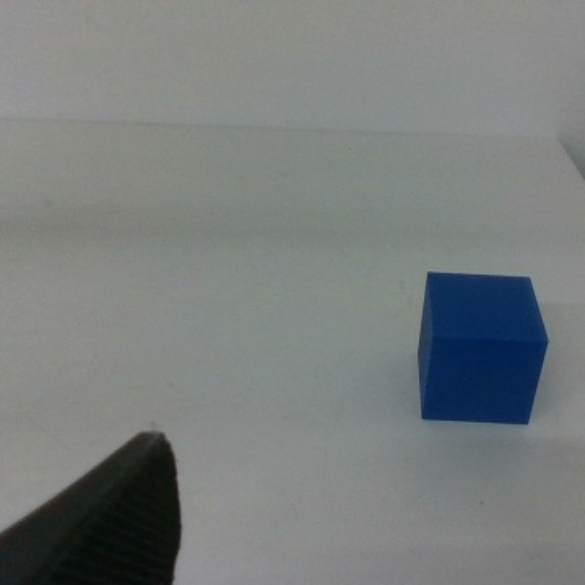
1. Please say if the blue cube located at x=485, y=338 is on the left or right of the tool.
From what I can see, right.
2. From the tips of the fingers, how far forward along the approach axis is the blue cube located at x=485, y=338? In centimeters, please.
18.0 centimeters ahead.
